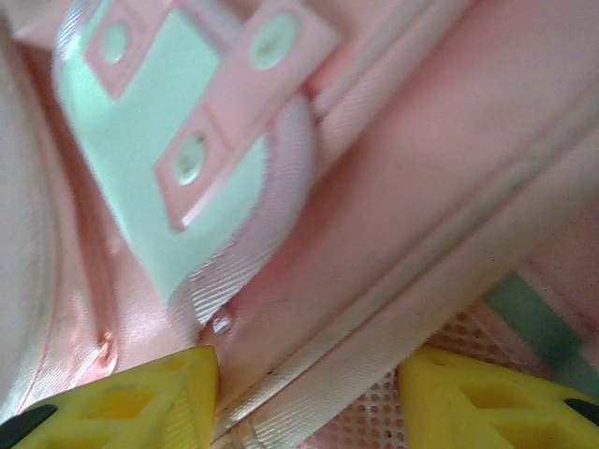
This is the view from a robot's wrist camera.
excess range of the point at [96, 114] relative to the point at [74, 395]: 47 mm
excess range of the point at [181, 135] relative to the point at [469, 262]: 24 mm
the point at [222, 347] range from camera: 91 mm
